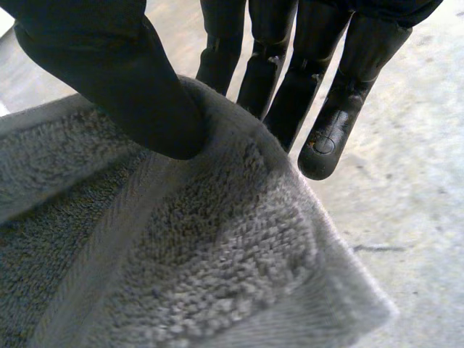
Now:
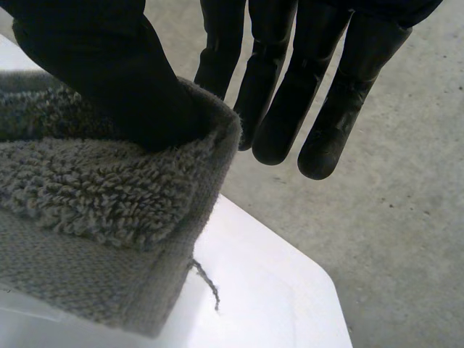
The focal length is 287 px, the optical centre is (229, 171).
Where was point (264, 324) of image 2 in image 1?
out of view
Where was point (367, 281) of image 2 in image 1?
out of view
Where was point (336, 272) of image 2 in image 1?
out of view
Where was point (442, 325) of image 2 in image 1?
out of view
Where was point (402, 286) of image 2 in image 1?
out of view
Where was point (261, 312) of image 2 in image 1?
out of view
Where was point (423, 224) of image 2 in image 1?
out of view
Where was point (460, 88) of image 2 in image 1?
[415, 293]
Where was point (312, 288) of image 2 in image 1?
out of view
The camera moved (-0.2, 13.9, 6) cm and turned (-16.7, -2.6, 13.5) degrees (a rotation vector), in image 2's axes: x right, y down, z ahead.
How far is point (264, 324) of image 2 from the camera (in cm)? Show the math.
Match in image 1: out of view, so can't triangulate
Estimated depth ≈ 38.2 cm
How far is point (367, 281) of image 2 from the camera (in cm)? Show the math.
Match in image 1: out of view, so can't triangulate
Estimated depth ≈ 66.9 cm
